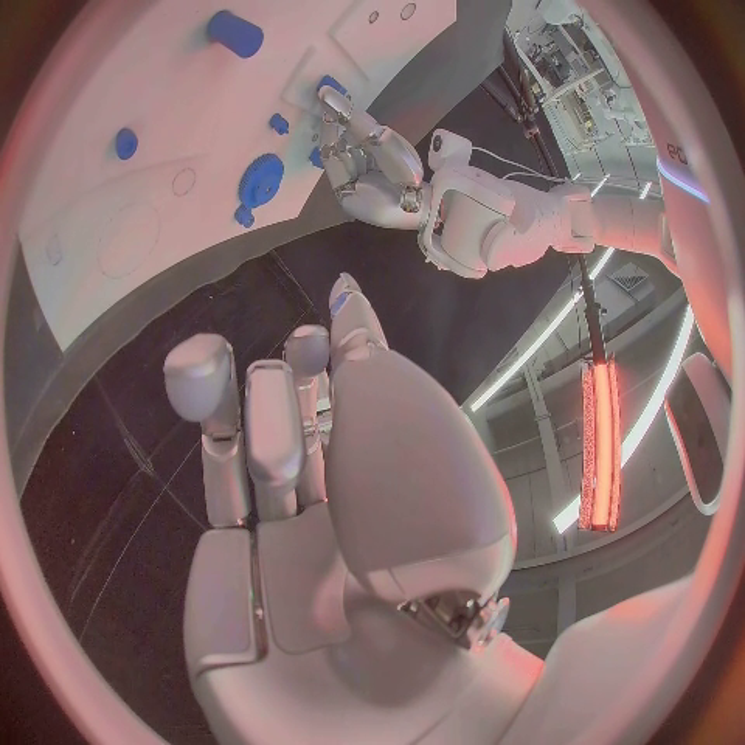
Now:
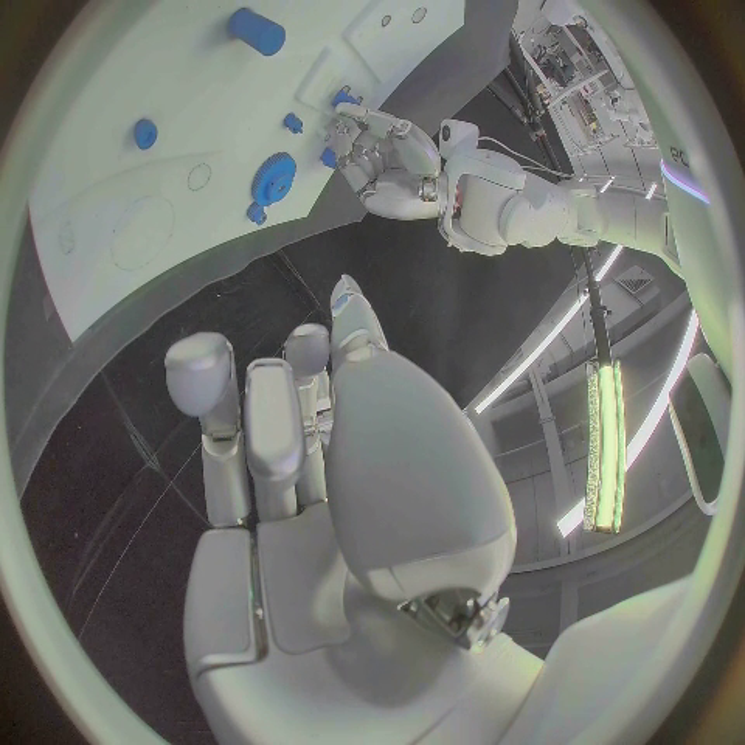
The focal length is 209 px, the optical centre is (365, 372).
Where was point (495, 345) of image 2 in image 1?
[490, 343]
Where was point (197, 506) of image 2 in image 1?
[192, 510]
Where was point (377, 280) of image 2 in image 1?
[371, 279]
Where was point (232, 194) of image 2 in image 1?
[218, 198]
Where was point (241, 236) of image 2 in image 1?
[229, 239]
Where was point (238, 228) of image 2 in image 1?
[226, 231]
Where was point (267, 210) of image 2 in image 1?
[255, 212]
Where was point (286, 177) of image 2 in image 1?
[273, 179]
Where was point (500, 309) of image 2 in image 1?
[495, 307]
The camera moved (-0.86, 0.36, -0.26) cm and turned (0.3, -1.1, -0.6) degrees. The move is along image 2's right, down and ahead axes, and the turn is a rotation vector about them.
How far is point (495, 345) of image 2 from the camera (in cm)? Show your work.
In image 1: (490, 343)
Lens distortion: too large to triangulate
Depth ≈ 113.7 cm
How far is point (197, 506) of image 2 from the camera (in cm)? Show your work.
In image 1: (192, 510)
Lens distortion: too large to triangulate
Depth ≈ 47.1 cm
